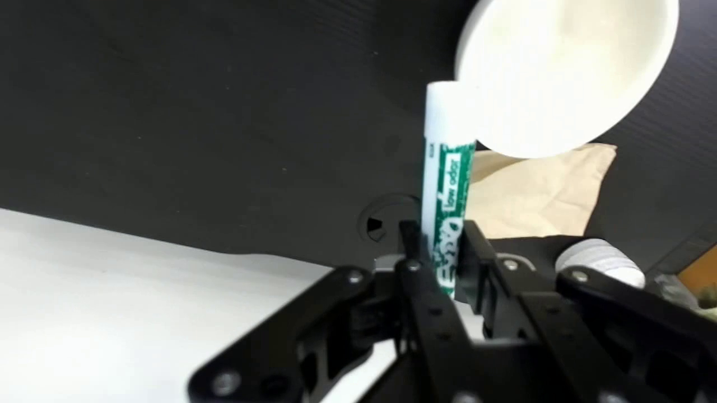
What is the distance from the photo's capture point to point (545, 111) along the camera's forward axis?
0.300 m

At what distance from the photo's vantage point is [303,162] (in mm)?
346

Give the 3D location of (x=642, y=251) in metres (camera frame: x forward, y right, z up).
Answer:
(0.497, 0.340, -0.058)

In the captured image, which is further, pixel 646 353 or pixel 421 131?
pixel 421 131

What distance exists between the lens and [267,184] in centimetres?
35.6

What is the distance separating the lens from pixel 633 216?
0.452 metres

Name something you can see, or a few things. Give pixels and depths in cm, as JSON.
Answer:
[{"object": "bowl", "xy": [560, 84], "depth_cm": 30.6}, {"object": "green marker", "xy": [448, 184], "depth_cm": 14.0}]

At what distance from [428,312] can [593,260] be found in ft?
1.355

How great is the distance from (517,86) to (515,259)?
220 mm

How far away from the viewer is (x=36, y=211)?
0.341 metres

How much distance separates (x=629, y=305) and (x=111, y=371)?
19.17 inches

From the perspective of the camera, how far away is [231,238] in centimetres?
39.2

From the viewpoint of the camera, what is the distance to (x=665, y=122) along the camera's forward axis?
1.220ft

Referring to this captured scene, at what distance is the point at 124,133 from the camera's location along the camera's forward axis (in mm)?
306

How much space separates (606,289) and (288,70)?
0.806 feet

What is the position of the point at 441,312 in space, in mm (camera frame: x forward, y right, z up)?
(97, 19, -26)

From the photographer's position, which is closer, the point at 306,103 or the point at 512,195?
the point at 306,103

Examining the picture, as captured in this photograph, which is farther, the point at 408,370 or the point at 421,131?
the point at 421,131
